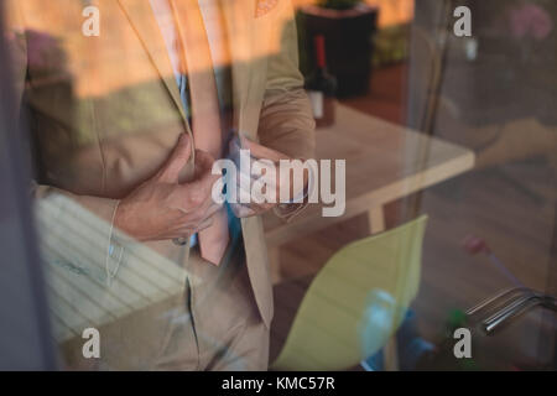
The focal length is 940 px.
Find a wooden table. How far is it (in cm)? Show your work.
Position in the image: (370, 172)
Opposite edges: (266, 232), (435, 137)
Size in the image = √((435 - 266)² + (232 - 137)²) = 194 px
Physical size ≈ 67.1 cm
Distance = focal length × physical size / size in the image = 940 × 67.1 / 194 = 325.1 cm
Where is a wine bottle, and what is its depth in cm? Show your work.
Position in the image: (321, 87)
Opposite edges: (318, 35), (323, 125)
Size in the image = √((323 - 318)² + (125 - 35)²) = 90 px
Physical size ≈ 27.3 cm
Distance = focal length × physical size / size in the image = 940 × 27.3 / 90 = 285.1 cm
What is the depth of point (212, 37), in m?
2.424
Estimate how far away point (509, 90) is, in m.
3.542
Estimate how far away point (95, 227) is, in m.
2.343
